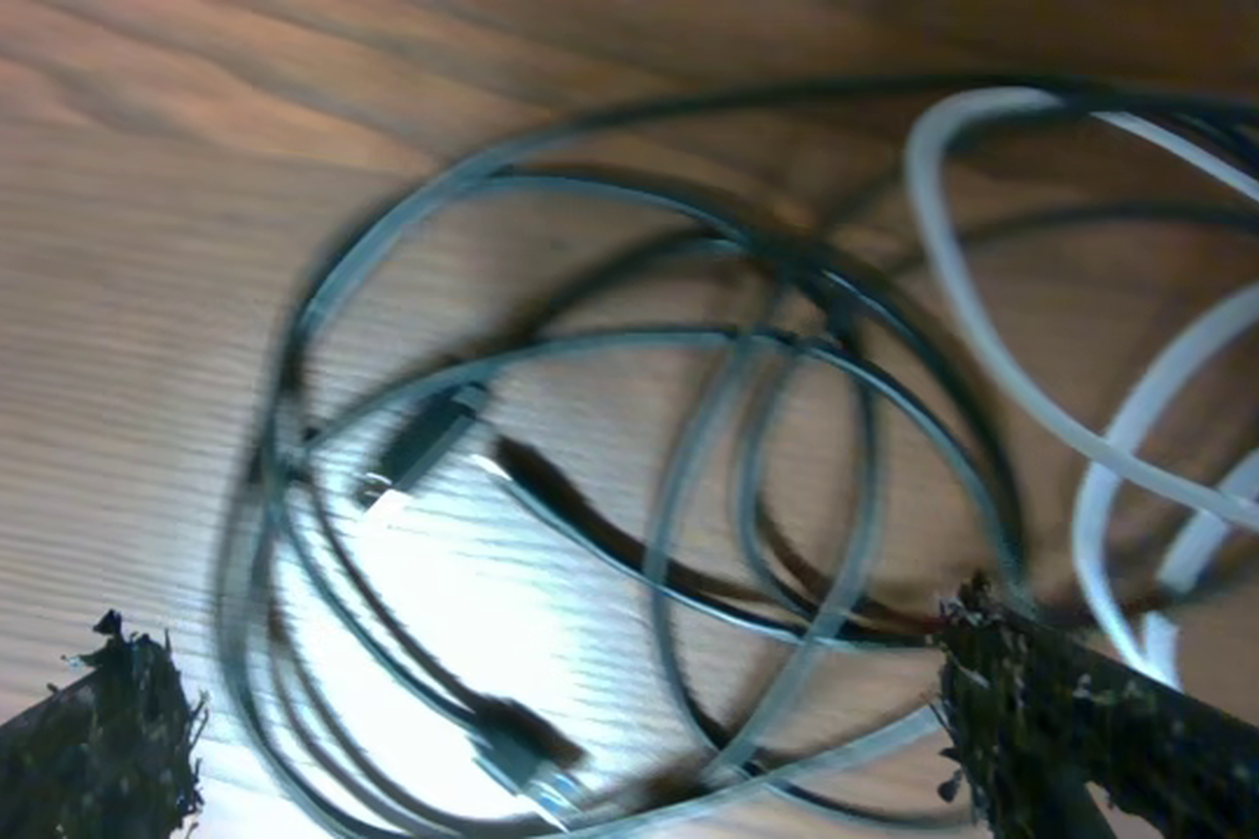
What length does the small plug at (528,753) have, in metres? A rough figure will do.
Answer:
Roughly 0.04 m at its longest.
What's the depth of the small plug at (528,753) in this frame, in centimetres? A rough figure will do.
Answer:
Roughly 20 cm from the viewpoint.
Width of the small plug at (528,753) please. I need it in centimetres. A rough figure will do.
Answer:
Maybe 2 cm.
